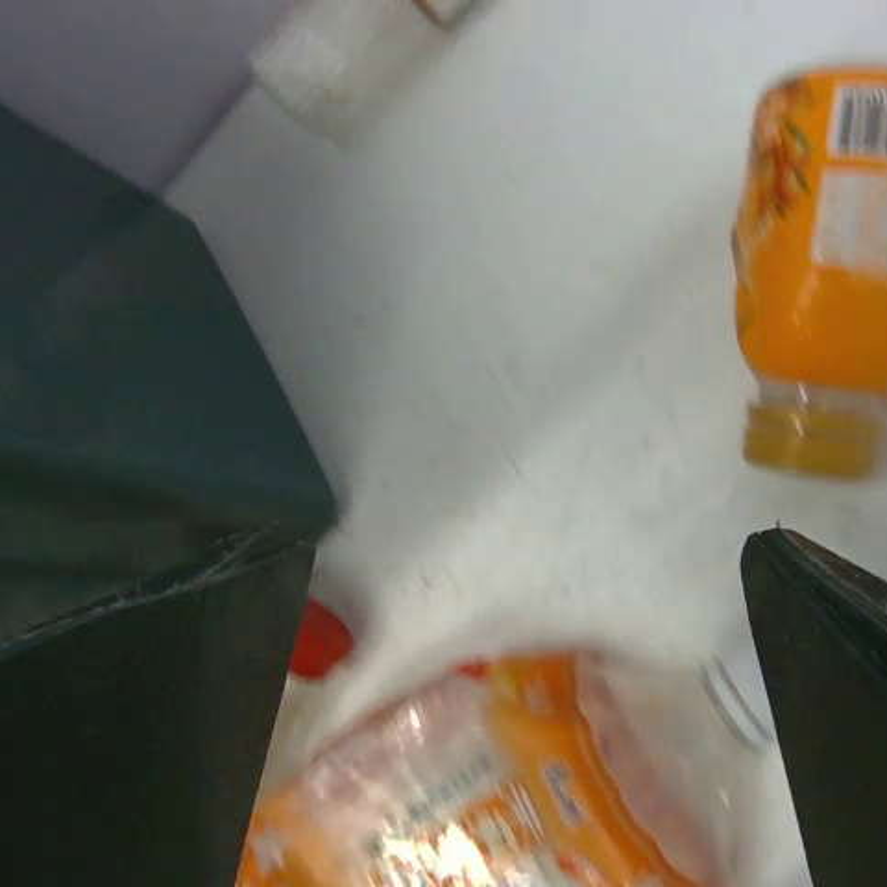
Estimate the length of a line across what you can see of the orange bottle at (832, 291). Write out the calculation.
Physical size ≈ 11.5 cm
Endpoints: (804, 472), (868, 67)
Apparent size = √((868 - 804)² + (472 - 67)²) = 410 px
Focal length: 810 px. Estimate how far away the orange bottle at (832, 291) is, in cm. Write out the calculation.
Depth = focal length · physical size / apparent size = 810 · 11.5 / 410 = 22.7 cm
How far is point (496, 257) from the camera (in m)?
0.346
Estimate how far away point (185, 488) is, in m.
0.266
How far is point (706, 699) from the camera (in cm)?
27.2
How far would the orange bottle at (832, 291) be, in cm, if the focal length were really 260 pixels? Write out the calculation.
Depth = focal length · physical size / apparent size = 260 · 11.5 / 410 = 7.3 cm
